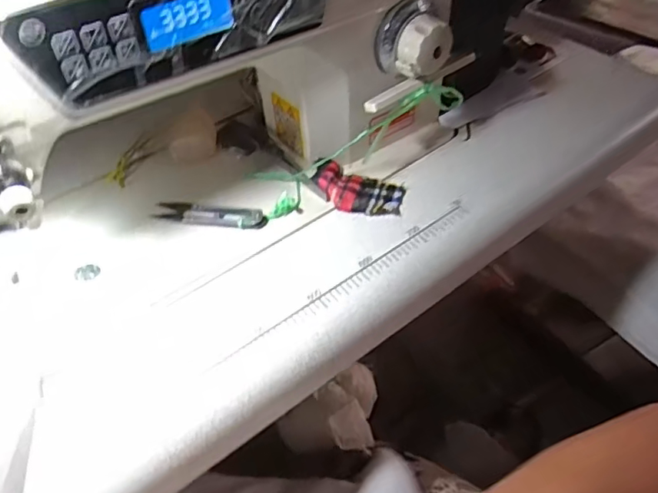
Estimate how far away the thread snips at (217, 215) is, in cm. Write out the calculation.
Opposite edges: (154, 214), (265, 224)
Real size ≈ 9.4 cm
Apparent size = √((265 - 154)² + (224 - 214)²) = 111 px
Focal length ≈ 560 px
Depth = focal length · real size / apparent size = 560 · 9.4 / 111 = 47.4 cm
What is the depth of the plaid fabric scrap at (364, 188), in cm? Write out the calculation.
Opposite edges: (310, 178), (400, 211)
Real size ≈ 8.2 cm
Apparent size = √((400 - 310)² + (211 - 178)²) = 96 px
Depth = focal length · real size / apparent size = 560 · 8.2 / 96 = 47.8 cm
